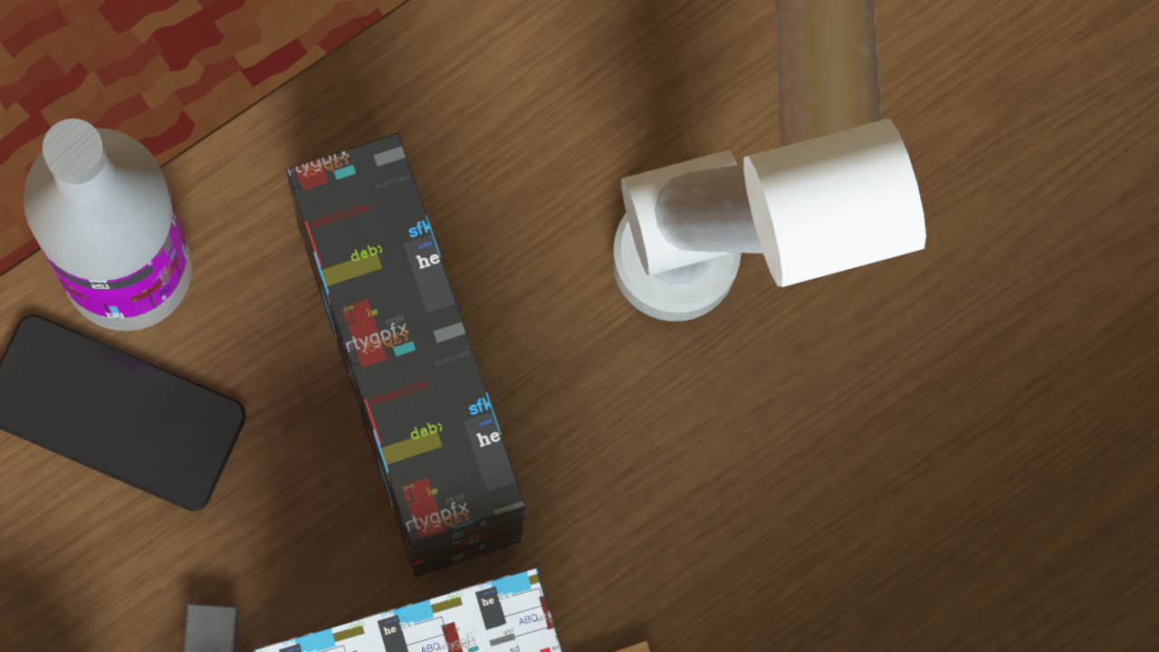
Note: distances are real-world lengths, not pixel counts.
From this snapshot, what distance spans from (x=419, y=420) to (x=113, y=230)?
19.2 cm

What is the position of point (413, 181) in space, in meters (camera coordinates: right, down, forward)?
(-0.090, -0.078, 1.976)

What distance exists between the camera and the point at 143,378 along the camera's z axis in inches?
82.87

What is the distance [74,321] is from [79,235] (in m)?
0.213

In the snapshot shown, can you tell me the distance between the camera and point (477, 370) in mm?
1958

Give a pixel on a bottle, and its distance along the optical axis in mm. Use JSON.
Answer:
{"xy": [108, 225], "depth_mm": 1908}

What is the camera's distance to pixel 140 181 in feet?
6.291

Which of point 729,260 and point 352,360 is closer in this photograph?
point 352,360

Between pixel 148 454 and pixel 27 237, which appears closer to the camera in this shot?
pixel 148 454

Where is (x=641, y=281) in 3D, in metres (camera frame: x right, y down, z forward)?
(0.036, -0.026, 2.097)

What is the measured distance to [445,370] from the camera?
6.421 ft

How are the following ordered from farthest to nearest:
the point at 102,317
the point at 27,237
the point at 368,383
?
the point at 27,237 > the point at 102,317 > the point at 368,383

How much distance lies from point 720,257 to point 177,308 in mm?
317

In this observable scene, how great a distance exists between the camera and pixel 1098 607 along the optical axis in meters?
2.106

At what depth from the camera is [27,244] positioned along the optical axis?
281.9 centimetres

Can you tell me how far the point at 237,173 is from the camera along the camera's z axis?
2137 mm

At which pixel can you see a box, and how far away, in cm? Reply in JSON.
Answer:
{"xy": [407, 355], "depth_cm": 195.8}

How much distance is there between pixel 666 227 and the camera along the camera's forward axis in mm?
1934

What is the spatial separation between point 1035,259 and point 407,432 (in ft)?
1.374
